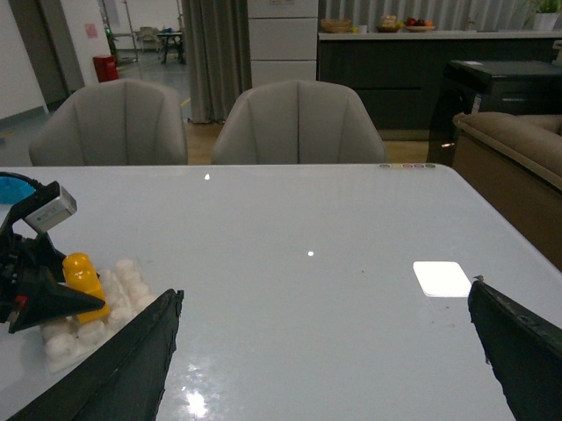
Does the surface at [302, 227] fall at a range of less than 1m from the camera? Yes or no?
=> yes
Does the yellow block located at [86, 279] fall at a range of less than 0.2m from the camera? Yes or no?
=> no
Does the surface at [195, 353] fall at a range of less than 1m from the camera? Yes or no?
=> yes
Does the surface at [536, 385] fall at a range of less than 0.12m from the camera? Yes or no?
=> yes
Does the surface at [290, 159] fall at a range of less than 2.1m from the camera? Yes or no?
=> yes
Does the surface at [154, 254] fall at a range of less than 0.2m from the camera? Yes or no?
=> no
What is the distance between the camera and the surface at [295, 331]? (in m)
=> 0.427m
